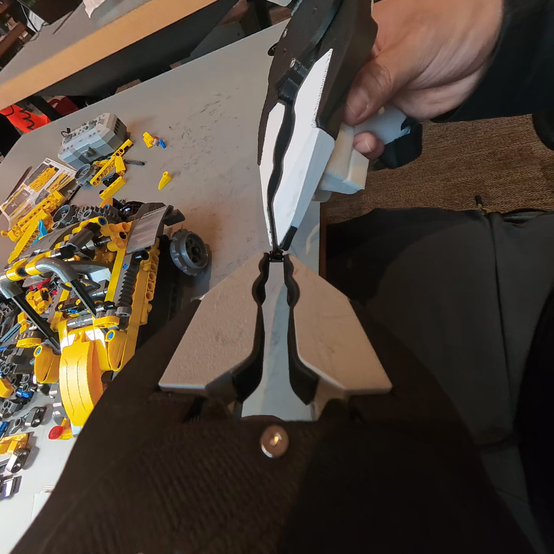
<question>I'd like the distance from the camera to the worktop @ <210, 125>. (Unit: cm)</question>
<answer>about 31.0 cm</answer>
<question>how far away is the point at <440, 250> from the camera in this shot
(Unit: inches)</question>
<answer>about 9.5 in</answer>
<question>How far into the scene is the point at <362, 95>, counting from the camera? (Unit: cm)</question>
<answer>about 12.7 cm</answer>
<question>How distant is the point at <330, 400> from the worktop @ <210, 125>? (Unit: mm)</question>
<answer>about 355 mm</answer>
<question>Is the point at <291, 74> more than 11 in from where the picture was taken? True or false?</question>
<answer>false</answer>
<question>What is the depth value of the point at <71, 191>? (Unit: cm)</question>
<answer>about 36.0 cm</answer>
